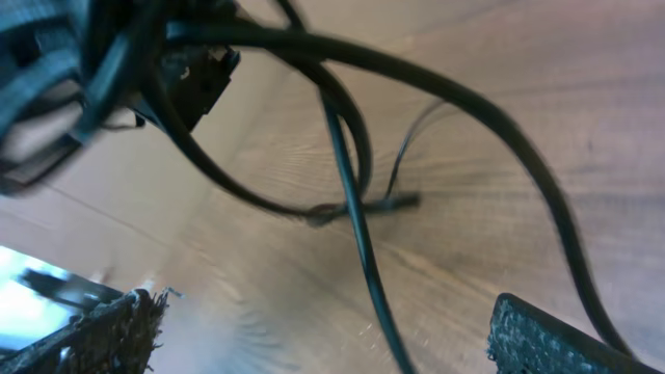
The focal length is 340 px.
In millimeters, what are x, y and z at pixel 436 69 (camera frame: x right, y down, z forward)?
(157, -170, 492)

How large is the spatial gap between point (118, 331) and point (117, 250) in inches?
36.41

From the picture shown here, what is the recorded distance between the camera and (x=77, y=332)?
6.5 cm

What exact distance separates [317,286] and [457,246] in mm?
185

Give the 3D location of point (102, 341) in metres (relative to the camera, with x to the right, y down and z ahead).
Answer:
(-0.048, 0.033, 0.070)

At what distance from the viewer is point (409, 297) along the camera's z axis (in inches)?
12.58

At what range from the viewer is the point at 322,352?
0.36 m

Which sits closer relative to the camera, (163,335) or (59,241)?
(163,335)

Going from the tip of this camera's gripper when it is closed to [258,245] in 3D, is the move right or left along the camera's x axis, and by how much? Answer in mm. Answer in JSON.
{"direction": "left", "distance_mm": 123}

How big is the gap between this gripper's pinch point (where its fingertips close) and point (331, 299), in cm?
31.2

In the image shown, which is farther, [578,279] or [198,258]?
[198,258]

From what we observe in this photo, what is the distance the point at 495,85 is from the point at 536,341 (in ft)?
1.25

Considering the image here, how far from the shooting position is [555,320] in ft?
0.24

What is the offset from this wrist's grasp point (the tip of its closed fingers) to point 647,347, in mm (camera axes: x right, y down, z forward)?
(184, 59, 99)

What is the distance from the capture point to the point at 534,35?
0.39 m

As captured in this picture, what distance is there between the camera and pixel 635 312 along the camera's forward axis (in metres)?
0.20

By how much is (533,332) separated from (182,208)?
943mm

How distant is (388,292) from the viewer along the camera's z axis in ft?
1.12

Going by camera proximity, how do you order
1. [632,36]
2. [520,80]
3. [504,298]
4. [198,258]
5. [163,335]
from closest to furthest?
1. [504,298]
2. [632,36]
3. [520,80]
4. [163,335]
5. [198,258]

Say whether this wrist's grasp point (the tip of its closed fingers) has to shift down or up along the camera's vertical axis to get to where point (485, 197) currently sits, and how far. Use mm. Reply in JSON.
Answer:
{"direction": "up", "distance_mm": 23}

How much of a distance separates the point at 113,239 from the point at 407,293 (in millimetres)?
804

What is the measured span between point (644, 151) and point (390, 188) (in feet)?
0.78

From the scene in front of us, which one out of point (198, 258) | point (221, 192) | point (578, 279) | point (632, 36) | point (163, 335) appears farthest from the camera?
point (221, 192)

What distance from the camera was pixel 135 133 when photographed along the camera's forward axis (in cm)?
81.9

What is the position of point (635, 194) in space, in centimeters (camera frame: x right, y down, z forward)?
(21.7, 0.7, 23.7)

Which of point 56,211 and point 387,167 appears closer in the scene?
point 387,167

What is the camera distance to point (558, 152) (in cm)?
29.3
